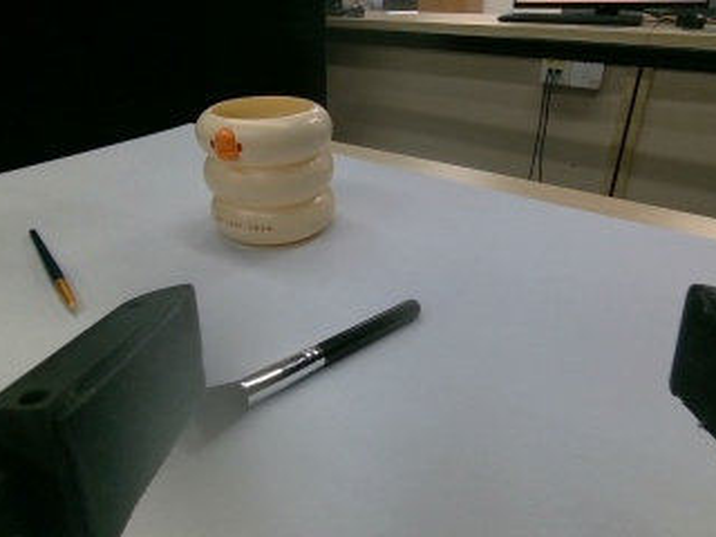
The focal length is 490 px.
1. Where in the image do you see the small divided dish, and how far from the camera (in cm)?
This photo doesn't show any small divided dish.
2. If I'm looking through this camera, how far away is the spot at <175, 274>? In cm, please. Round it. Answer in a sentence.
It's about 36 cm away.
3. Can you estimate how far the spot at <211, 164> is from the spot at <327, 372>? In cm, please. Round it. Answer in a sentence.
I get 20 cm.
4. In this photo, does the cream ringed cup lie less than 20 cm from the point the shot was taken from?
No.
